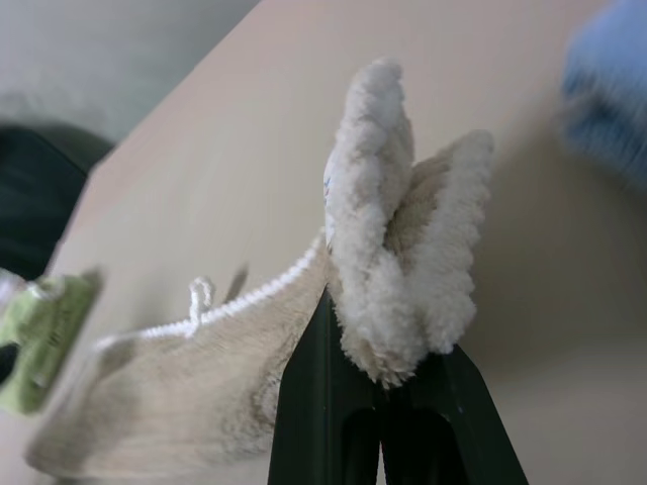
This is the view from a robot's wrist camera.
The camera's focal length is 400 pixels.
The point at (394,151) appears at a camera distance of 0.077 meters.
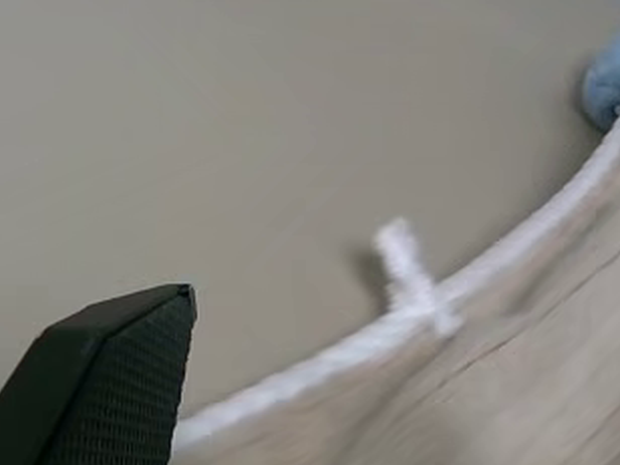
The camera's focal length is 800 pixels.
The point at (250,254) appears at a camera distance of 0.244 meters.
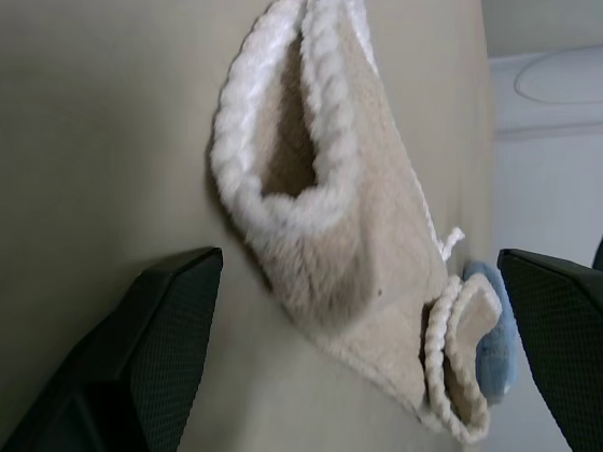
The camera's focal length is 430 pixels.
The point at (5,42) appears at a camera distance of 0.064 meters.
